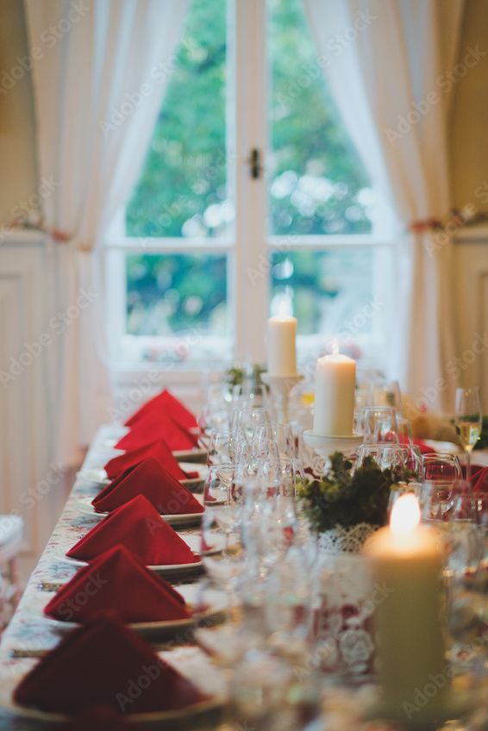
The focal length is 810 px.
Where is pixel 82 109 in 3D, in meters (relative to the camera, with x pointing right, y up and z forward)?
(-0.64, 1.02, 3.23)

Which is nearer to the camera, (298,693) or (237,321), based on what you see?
(298,693)

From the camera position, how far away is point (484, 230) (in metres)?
3.42

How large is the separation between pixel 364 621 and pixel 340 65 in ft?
9.90

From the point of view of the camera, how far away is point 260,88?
346cm

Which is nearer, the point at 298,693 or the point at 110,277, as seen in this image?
the point at 298,693

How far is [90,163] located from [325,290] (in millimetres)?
1166

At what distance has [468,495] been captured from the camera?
3.12 feet

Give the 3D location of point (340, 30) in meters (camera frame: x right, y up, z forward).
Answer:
(0.40, 1.37, 3.34)

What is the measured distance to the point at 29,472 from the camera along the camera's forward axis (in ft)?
11.0

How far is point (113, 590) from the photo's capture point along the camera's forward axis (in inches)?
34.6

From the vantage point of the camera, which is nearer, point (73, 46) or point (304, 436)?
point (304, 436)

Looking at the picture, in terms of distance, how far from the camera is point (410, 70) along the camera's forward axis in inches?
132

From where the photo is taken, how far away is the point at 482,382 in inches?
136

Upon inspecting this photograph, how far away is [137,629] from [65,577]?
27cm

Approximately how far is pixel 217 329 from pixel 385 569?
3.02 m

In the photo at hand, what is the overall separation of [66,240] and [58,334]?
38cm

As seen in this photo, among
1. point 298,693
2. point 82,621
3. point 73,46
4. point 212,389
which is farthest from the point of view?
point 73,46

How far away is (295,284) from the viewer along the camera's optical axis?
3.64 metres

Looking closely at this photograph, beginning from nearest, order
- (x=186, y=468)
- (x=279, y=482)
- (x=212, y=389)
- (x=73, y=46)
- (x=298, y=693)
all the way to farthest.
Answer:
(x=298, y=693), (x=279, y=482), (x=186, y=468), (x=212, y=389), (x=73, y=46)

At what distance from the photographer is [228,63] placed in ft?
11.5

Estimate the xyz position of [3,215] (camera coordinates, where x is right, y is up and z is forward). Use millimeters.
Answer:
(-991, 617, 3342)

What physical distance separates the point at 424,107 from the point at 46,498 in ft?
7.35
